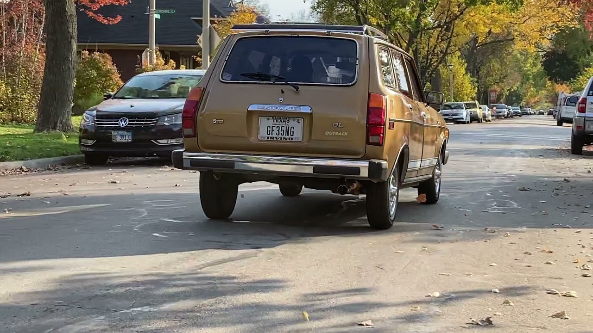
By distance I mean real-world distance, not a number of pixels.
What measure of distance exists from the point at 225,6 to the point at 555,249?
156ft

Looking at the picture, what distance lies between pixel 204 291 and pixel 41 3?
26.8 meters

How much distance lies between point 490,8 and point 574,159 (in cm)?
2631

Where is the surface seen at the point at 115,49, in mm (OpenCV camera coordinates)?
(-10348, -6674, 45438)

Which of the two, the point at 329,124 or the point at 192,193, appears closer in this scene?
the point at 329,124

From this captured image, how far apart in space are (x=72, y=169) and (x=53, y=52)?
20.3 feet

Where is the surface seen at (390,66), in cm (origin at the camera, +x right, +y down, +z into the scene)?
(92, -98, 782)

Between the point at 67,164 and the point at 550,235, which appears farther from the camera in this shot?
the point at 67,164

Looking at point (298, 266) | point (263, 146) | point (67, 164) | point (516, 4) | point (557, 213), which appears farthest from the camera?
point (516, 4)

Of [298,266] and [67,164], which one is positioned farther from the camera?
[67,164]

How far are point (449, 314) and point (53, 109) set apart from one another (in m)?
15.5

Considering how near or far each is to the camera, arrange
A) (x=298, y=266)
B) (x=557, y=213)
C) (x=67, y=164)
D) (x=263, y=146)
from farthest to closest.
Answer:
(x=67, y=164) > (x=557, y=213) > (x=263, y=146) > (x=298, y=266)

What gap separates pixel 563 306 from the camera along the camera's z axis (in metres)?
5.02

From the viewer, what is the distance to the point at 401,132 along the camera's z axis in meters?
7.51

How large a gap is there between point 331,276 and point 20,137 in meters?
12.3

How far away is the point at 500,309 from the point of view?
16.1 ft

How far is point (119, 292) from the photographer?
16.5 feet

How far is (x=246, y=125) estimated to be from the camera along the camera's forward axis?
23.4ft

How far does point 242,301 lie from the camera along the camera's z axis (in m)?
4.88

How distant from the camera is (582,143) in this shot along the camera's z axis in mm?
18938

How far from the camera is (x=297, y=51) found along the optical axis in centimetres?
740

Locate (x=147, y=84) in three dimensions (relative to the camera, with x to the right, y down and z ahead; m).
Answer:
(-2.78, -1.54, 14.89)

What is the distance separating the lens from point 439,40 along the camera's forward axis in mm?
48562
